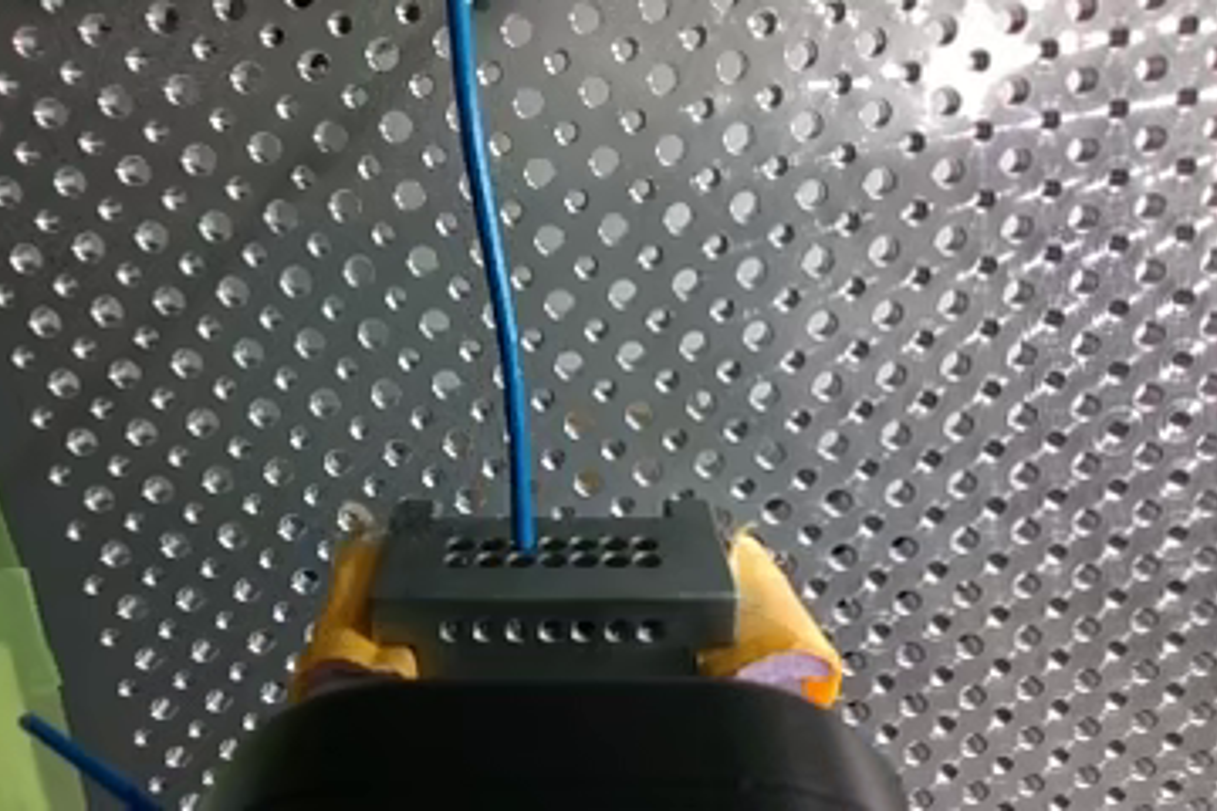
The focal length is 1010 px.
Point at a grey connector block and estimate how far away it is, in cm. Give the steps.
Position in the image: (603, 606)
Edges: (373, 593), (731, 588)
Apparent span = √((731 − 373)² + (593 − 588)²) = 358 px
Physical span ≈ 4.0 cm
Distance = focal length × physical span ÷ apparent span = 1010 × 4.0 ÷ 358 = 11.3 cm
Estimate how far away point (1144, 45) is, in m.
0.29
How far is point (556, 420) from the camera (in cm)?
32.9
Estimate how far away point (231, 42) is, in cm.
29.6
